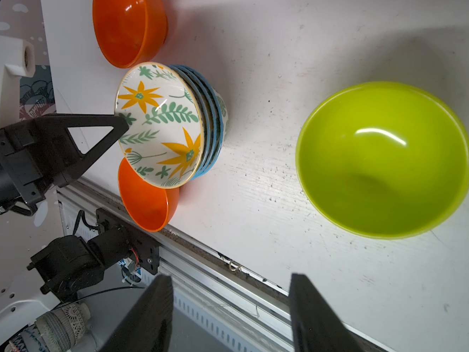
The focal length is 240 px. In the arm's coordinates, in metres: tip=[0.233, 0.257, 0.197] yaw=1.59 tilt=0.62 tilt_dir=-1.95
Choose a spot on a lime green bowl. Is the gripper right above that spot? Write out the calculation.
Lime green bowl: pixel (385, 156)
Spot straight below the gripper: (319, 180)
Error right in the picture ≈ 0.046 m
Error up in the picture ≈ 0.020 m
Picture right, in the arm's axes = (cos(yaw), sin(yaw)) = (cos(1.59), sin(1.59)) = (-0.019, 1.000)
Picture up, in the arm's axes = (-sin(yaw), cos(yaw)) = (-1.000, -0.019)
Move = error right · picture right + error up · picture up = 0.046 · (-0.019, 1.000) + 0.020 · (-1.000, -0.019) = (-0.021, 0.046) m
Target = tip + move = (0.233, 0.257) + (-0.021, 0.046) = (0.212, 0.303) m
Length of the move = √((-0.021)² + 0.046²) = 0.051 m
Lined up (within 0.02 m)? 0.051 ≥ 0.02, so no
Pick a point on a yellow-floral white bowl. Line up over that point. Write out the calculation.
Yellow-floral white bowl: pixel (162, 144)
Spot straight below the gripper: (319, 180)
Error right in the picture ≈ -0.177 m
Error up in the picture ≈ 0.012 m
Picture right, in the arm's axes = (cos(yaw), sin(yaw)) = (cos(1.59), sin(1.59)) = (-0.019, 1.000)
Picture up, in the arm's axes = (-sin(yaw), cos(yaw)) = (-1.000, -0.019)
Move = error right · picture right + error up · picture up = -0.177 · (-0.019, 1.000) + 0.012 · (-1.000, -0.019) = (-0.009, -0.177) m
Target = tip + move = (0.233, 0.257) + (-0.009, -0.177) = (0.224, 0.080) m
Length of the move = √((-0.009)² + (-0.177)²) = 0.177 m
Lined up already (within 0.02 m)? 0.177 ≥ 0.02, so no
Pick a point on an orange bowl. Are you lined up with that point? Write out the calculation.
Orange bowl: pixel (128, 13)
Spot straight below the gripper: (319, 180)
Error right in the picture ≈ -0.272 m
Error up in the picture ≈ 0.166 m
Picture right, in the arm's axes = (cos(yaw), sin(yaw)) = (cos(1.59), sin(1.59)) = (-0.019, 1.000)
Picture up, in the arm's axes = (-sin(yaw), cos(yaw)) = (-1.000, -0.019)
Move = error right · picture right + error up · picture up = -0.272 · (-0.019, 1.000) + 0.166 · (-1.000, -0.019) = (-0.161, -0.275) m
Target = tip + move = (0.233, 0.257) + (-0.161, -0.275) = (0.072, -0.018) m
Length of the move = √((-0.161)² + (-0.275)²) = 0.319 m
Lined up (within 0.02 m)? 0.319 ≥ 0.02, so no
